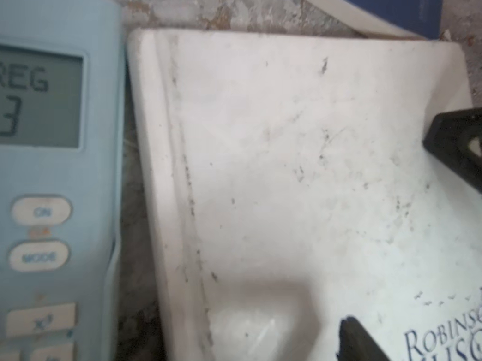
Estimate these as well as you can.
- the white book located at <296, 169> depth along approach from the jaw tips: 3 centimetres.
- alignment offset from the gripper axis to the white book located at <296, 169>: Right 2 centimetres, up 4 centimetres.
